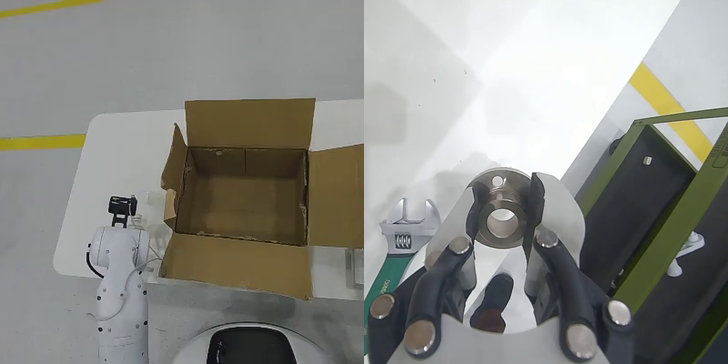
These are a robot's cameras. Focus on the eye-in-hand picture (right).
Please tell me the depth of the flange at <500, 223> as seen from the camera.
0.127 metres
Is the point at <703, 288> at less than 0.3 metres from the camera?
no
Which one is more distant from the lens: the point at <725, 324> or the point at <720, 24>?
the point at <720, 24>
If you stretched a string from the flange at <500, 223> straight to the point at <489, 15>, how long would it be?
0.147 metres
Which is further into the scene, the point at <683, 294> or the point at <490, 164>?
the point at <683, 294>
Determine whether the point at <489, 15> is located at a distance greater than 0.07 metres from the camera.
yes
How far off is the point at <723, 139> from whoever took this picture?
0.525 metres
